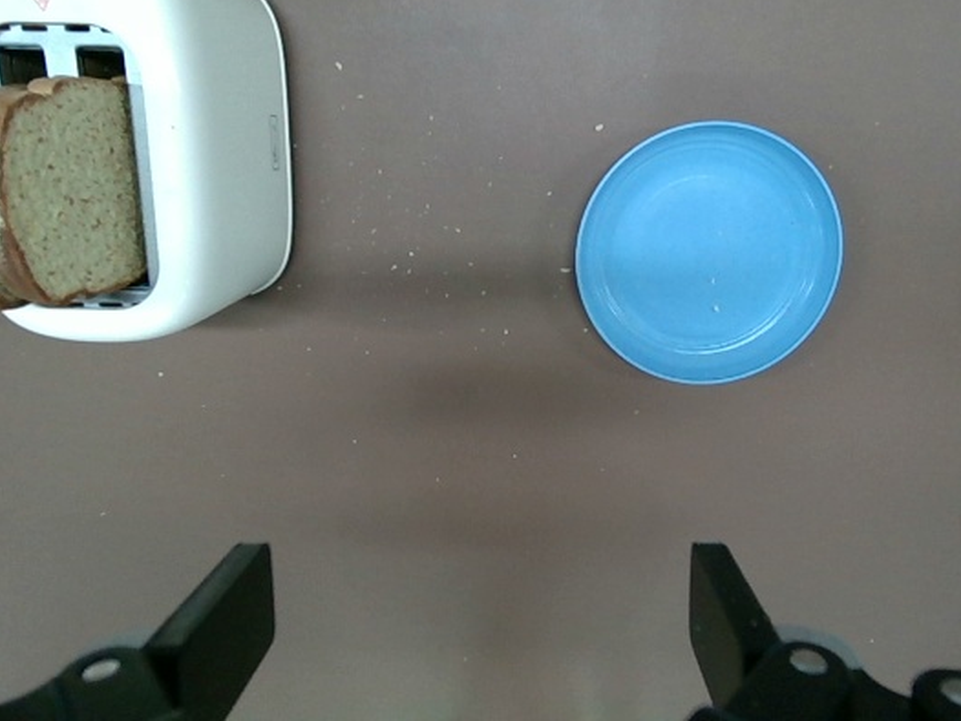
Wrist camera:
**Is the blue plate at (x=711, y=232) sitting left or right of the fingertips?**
right

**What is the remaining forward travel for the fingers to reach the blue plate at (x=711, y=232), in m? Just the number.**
0.382

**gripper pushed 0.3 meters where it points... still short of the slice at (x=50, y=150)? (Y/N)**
N

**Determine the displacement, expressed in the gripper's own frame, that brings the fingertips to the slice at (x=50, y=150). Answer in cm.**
21.4 left; 11.3 up; 17.5 forward

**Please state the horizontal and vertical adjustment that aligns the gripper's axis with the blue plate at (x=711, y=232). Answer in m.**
0.148 right; 0.073 up

